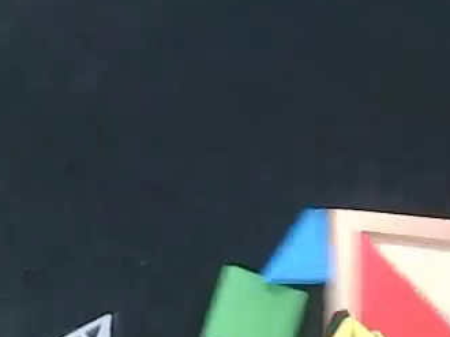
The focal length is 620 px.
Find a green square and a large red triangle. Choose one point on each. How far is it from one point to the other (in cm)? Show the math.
Green square: pixel (254, 314), depth ≈ 26.1 cm
Large red triangle: pixel (394, 310), depth ≈ 26.1 cm
Gap in the image plane ≈ 5.9 cm
Depth gap = 26.1 - 26.1 = 0.0 cm
Total distance = √(gap in the image plane² + depth gap²) = √(5.9² + 0.0²) = 5.9 cm
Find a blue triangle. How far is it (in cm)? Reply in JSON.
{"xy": [300, 259], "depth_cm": 27.0}
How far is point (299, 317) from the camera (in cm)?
26.2
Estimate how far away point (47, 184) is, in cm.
28.7
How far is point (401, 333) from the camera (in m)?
0.258
